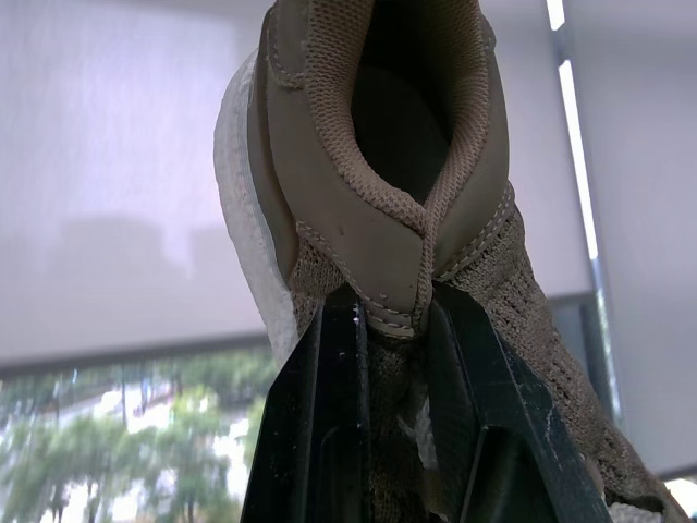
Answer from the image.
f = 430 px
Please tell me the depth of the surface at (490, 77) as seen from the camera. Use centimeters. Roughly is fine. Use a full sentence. Seen from the camera, the surface at (490, 77) lies at a depth of 9 centimeters.
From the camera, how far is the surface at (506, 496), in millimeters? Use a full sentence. In camera coordinates, the surface at (506, 496) has a depth of 63 millimeters.
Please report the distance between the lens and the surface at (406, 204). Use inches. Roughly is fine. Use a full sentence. The camera sees the surface at (406, 204) at a depth of 3 inches.
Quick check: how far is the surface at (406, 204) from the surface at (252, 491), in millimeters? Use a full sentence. A straight line from the surface at (406, 204) to the surface at (252, 491) would be 49 millimeters long.
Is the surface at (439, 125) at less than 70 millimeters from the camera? No.
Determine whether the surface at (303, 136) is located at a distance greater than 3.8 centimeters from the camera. Yes.
